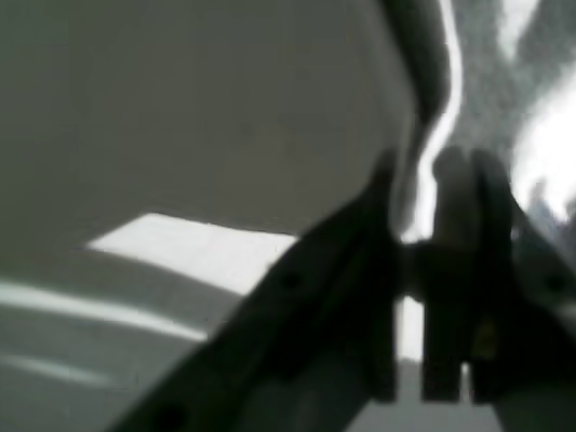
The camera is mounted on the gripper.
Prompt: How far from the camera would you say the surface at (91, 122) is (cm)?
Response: 14.5 cm.

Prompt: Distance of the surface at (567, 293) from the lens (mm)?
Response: 78 mm.

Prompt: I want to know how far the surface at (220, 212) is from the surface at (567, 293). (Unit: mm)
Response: 84 mm.

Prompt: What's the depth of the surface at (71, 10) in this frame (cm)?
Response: 14.7 cm.

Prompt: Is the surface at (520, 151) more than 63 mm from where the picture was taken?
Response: Yes.

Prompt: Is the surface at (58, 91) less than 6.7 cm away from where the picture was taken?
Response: No.

